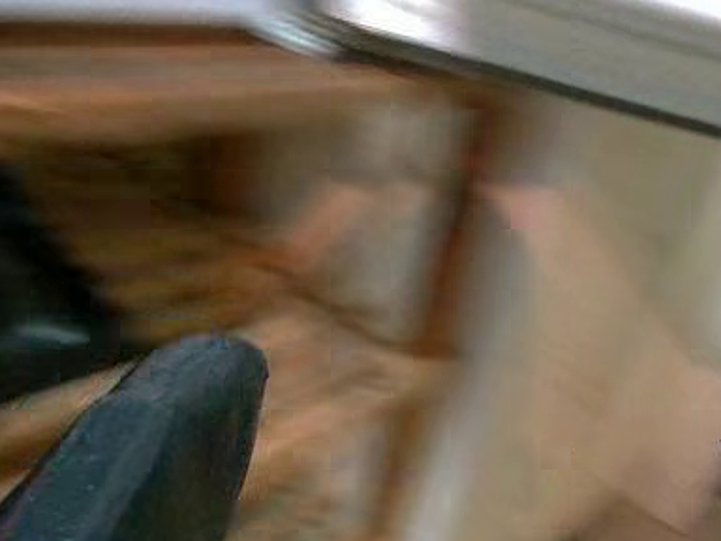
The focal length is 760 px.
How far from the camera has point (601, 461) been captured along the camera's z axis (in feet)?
2.59

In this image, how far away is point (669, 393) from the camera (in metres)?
0.84

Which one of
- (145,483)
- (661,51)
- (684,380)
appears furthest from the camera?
(684,380)

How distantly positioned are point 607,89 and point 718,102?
43mm

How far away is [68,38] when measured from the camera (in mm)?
287

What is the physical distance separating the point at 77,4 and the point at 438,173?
0.697ft

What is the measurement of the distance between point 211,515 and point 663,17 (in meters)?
0.24

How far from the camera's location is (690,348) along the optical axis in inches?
32.03

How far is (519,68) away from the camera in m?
0.31

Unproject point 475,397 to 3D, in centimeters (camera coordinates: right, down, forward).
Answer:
(7.9, 8.6, 50.4)

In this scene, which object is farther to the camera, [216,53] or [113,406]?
[216,53]

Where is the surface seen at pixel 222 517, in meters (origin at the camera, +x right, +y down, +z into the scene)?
(-0.016, 0.029, 0.091)

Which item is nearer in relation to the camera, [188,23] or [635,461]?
[188,23]

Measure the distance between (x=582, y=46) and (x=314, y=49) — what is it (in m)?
0.11

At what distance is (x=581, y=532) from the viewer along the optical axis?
868 millimetres

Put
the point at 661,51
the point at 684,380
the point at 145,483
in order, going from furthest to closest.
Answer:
1. the point at 684,380
2. the point at 661,51
3. the point at 145,483

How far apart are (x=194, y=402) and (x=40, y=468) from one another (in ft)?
0.05

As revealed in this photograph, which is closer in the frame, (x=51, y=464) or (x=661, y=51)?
(x=51, y=464)

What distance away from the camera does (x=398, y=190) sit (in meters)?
0.45

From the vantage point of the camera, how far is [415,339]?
487mm

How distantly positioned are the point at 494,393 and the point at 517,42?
0.28 metres

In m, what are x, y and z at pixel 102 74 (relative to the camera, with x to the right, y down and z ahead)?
(-0.082, -0.062, 0.257)

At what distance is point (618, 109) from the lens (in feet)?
1.00
